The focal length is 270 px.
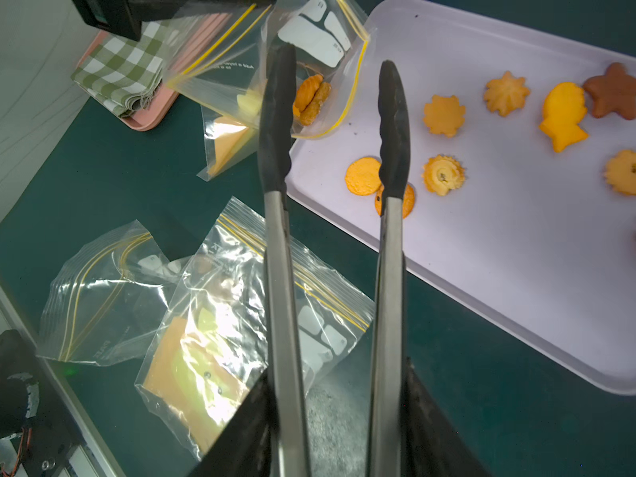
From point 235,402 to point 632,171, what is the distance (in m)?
0.419

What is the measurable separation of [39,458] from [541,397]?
54.3cm

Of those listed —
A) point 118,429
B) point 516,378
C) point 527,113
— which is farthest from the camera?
point 118,429

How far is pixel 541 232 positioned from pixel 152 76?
0.543 meters

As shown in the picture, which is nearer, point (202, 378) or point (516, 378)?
point (516, 378)

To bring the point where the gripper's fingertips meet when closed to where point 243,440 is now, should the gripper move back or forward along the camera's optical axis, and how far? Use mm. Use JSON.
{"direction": "back", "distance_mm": 28}

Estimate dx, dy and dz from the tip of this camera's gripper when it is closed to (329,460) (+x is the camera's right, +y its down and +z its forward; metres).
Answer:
(0.005, 0.149, 0.164)

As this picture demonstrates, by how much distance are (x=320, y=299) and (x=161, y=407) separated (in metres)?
0.193

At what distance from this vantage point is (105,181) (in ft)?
1.397

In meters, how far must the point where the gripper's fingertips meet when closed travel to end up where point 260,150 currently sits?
0.084

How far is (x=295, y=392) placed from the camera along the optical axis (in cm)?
7.5

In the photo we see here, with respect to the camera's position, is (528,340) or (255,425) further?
(528,340)

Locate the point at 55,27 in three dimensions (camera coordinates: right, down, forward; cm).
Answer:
(-40.8, -30.8, 44.0)

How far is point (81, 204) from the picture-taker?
43.3 centimetres

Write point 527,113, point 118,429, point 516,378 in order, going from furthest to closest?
point 118,429, point 527,113, point 516,378

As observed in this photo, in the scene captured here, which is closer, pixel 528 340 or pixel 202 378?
pixel 528 340

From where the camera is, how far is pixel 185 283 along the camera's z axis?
292 millimetres

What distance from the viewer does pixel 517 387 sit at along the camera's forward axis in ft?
0.735

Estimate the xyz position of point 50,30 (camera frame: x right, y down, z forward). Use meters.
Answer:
(-0.414, -0.301, 0.437)

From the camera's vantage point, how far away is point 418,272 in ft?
0.865

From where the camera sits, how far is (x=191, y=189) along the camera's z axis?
37.3 cm

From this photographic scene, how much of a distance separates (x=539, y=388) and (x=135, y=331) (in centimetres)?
40.0

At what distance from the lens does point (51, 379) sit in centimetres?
37.3

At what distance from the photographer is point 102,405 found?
0.352 metres

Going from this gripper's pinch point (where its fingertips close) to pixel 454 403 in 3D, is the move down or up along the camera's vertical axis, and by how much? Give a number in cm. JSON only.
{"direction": "down", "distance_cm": 8.9}

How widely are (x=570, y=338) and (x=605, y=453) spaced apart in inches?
3.19

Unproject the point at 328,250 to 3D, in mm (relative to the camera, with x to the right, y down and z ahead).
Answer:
(14, 12, 298)
